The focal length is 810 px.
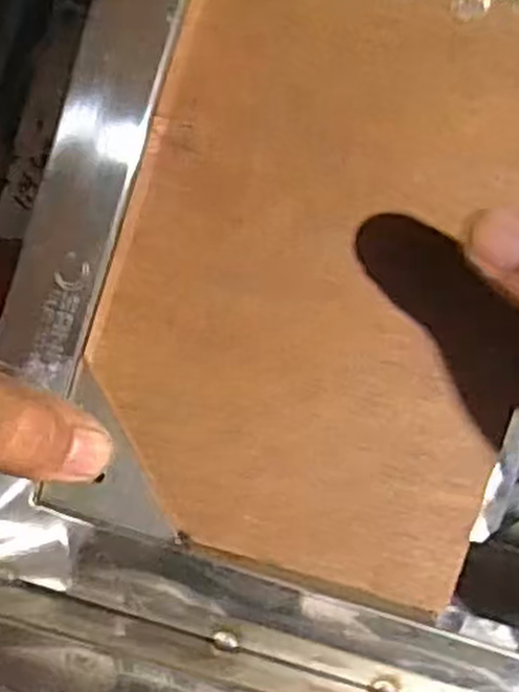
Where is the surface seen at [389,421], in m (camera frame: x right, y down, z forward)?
(0.040, 0.024, 0.253)

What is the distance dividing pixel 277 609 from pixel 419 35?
7.08 inches

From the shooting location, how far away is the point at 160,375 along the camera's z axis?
0.250 m

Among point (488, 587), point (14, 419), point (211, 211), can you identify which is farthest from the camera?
point (488, 587)

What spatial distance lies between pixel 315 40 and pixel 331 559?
15.9cm

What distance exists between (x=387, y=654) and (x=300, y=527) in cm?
4.9

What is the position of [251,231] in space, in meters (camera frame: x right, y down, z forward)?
(-0.003, -0.034, 0.248)

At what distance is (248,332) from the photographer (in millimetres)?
250

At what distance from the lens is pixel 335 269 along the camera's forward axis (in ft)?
0.820

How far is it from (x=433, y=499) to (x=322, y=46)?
14.2 centimetres

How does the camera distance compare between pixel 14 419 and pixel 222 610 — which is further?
pixel 222 610

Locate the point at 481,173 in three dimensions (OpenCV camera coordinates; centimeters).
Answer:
(6.6, -5.1, 24.8)

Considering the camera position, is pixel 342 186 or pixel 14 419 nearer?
pixel 14 419

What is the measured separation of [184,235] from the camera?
247 mm

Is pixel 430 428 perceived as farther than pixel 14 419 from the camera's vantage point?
Yes

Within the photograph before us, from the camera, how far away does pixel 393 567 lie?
10.11 inches

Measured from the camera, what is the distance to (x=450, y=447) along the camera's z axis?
253mm

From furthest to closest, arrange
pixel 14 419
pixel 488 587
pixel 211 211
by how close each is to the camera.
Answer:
pixel 488 587 > pixel 211 211 > pixel 14 419

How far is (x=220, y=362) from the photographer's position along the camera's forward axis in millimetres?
251

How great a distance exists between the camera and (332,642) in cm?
25.3

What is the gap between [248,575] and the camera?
0.253 metres

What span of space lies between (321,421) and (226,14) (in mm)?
125

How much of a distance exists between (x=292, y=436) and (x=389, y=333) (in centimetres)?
4.4
